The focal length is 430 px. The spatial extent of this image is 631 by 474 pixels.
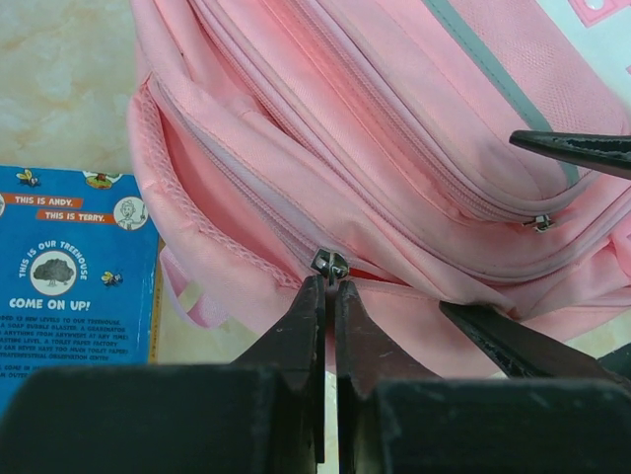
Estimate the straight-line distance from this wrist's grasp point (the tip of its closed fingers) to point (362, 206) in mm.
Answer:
33

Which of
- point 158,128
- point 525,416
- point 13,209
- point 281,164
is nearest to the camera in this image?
point 525,416

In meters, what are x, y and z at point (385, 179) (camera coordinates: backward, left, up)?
(-0.160, -0.026, 0.022)

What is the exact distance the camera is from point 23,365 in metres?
0.274

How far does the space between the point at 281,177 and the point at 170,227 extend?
5.0 centimetres

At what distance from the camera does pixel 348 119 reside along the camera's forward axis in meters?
0.166

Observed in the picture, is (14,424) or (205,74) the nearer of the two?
(14,424)

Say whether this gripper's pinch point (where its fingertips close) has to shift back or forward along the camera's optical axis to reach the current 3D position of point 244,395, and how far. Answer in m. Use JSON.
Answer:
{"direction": "back", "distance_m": 0.117}

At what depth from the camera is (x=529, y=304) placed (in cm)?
17.3

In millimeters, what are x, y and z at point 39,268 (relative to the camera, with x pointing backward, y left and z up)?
(-281, 179, -20)

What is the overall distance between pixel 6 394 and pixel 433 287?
0.901 feet

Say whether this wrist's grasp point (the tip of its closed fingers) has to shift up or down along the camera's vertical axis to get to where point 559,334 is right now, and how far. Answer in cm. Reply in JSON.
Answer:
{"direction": "down", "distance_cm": 2.3}

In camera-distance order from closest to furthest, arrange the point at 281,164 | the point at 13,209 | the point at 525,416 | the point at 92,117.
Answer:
the point at 525,416 → the point at 281,164 → the point at 13,209 → the point at 92,117

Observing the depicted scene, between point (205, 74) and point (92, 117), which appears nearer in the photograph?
point (205, 74)

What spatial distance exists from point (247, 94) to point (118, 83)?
0.201 meters

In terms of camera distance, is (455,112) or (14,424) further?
(455,112)

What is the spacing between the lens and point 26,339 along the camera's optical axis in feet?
0.904

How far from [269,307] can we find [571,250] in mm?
126

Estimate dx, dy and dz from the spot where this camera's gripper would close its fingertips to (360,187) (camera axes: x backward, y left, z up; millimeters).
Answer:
(-8, -11, 38)

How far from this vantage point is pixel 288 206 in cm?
15.0

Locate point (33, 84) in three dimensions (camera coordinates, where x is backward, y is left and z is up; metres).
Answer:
(-0.317, 0.207, 0.112)

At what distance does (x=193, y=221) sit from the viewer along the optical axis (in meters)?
0.166

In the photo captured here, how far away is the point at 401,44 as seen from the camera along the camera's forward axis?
0.170 meters

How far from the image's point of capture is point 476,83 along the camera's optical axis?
0.178 m

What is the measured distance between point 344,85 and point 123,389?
6.17 inches

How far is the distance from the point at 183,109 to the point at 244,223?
4.7 centimetres

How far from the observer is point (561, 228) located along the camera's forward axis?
17.4 centimetres
